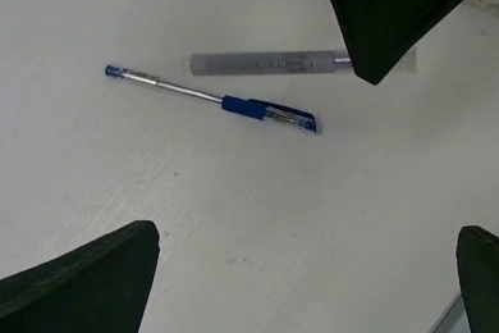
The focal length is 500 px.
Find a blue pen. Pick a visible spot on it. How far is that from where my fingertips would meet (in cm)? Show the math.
Where the fingertips would meet: pixel (303, 234), depth ≈ 14.9 cm
Blue pen: pixel (260, 110), depth ≈ 33.1 cm
Forward = object depth − fingertip depth = 33.1 − 14.9 = 18.2 cm
Right of the fingertips ≈ -3.5 cm
Down from the fingertips ≈ -6.1 cm
Total distance = √(forward² + right² + down²) = √(18.2² + (-3.5)² + (-6.1)²) = 19.5 cm
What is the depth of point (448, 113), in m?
0.34
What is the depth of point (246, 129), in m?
0.34
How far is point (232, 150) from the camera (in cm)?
33.3
